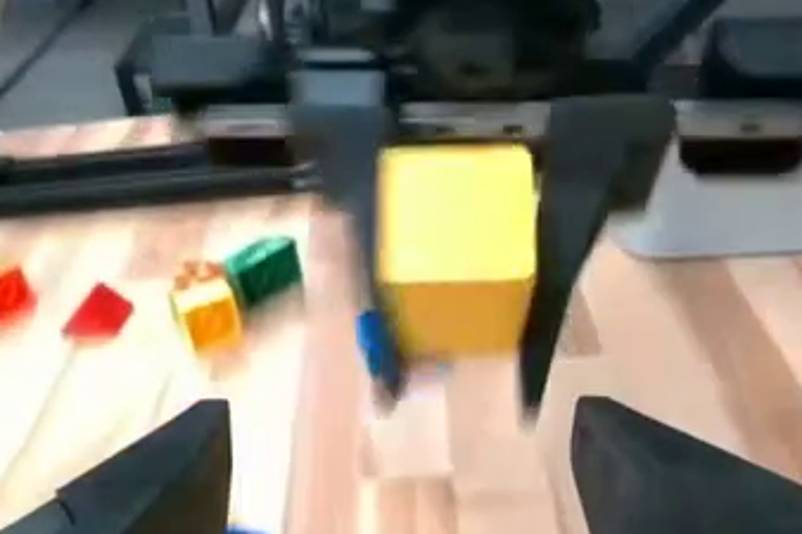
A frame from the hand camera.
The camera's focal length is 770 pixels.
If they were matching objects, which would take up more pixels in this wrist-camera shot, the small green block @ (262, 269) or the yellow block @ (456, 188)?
The yellow block
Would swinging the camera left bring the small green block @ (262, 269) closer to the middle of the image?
Yes
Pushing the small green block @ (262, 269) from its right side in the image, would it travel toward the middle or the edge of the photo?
The edge
